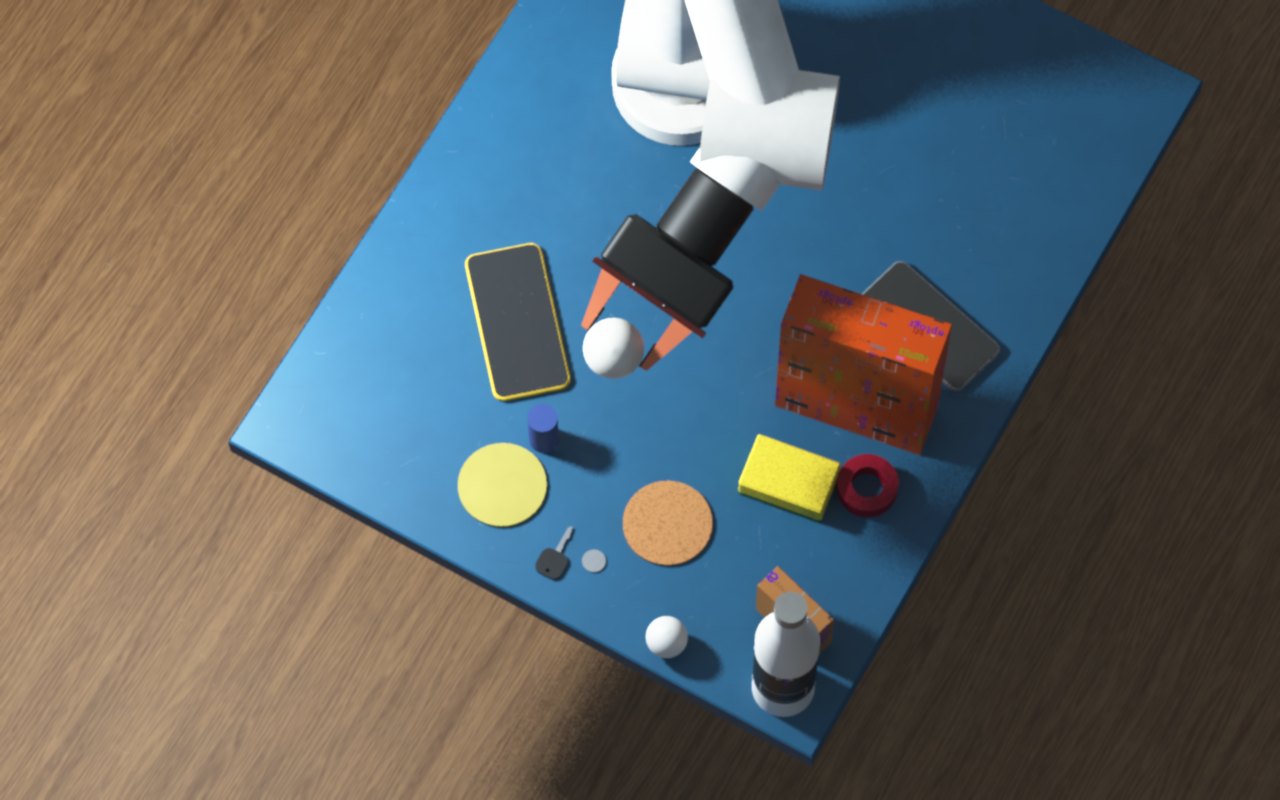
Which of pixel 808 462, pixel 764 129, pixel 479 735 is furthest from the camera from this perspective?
pixel 479 735

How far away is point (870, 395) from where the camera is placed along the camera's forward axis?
12.063 ft

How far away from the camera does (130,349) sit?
4.47 meters

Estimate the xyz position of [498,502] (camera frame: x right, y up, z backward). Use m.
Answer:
(-0.138, -0.100, -3.748)

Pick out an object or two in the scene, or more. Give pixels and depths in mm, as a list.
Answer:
- ball [613, 348]: 3551 mm
- bottle [786, 658]: 3526 mm

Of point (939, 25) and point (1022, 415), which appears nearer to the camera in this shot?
point (939, 25)

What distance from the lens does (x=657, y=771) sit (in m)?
4.28

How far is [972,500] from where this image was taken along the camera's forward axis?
439.5 centimetres

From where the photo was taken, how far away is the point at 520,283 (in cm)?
383.1

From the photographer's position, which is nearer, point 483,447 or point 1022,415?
point 483,447

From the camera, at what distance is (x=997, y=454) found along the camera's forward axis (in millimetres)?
4417

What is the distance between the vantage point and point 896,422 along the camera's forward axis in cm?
371.4

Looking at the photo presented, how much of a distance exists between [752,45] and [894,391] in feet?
1.24

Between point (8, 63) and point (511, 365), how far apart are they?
3.594 feet

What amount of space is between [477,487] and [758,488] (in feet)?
0.90

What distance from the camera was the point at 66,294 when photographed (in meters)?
4.50

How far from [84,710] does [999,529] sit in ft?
3.46

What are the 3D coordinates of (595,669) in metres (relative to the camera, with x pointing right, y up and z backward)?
(-0.050, -0.303, -4.321)
